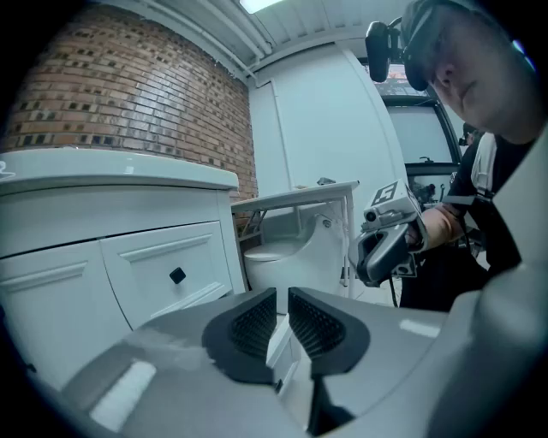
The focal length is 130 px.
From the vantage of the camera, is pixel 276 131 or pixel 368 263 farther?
pixel 276 131

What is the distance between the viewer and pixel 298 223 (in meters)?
1.159

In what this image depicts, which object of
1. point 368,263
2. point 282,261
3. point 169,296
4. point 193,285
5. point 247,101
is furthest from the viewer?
point 247,101

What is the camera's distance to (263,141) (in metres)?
1.360

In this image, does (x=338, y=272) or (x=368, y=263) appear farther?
(x=338, y=272)

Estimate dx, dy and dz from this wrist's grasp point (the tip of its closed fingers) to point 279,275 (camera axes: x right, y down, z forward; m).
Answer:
(0.006, 0.229, 0.514)

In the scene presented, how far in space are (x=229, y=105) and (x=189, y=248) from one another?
1536 mm

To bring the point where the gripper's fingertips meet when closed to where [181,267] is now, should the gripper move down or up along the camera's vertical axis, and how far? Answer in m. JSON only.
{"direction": "down", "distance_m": 0.057}

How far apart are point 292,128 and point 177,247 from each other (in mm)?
1439

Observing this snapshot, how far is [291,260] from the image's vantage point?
617 mm

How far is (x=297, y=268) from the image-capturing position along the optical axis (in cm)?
61.7

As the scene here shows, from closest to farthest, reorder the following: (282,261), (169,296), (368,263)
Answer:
(368,263), (169,296), (282,261)

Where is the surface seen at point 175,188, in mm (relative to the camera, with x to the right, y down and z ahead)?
(-242, -76, 257)

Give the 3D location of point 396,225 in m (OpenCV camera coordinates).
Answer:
(0.174, 0.007, 0.148)

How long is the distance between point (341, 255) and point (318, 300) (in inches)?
26.69

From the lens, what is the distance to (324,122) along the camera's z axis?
103.1 cm

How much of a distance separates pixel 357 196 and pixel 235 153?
3.887 feet

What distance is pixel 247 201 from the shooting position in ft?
2.095

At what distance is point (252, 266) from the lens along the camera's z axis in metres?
0.672

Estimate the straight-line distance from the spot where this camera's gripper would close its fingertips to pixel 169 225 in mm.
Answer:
290

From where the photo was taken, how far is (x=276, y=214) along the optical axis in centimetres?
124.2

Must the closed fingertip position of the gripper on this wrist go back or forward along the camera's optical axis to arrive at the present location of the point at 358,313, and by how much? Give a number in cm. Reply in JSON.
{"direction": "back", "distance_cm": 5.7}

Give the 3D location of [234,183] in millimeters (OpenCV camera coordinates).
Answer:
(-136, -118, 393)

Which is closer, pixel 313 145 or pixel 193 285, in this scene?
pixel 193 285

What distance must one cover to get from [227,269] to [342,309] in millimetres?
384

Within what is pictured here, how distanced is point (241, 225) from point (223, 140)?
0.776 m

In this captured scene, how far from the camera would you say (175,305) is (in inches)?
8.59
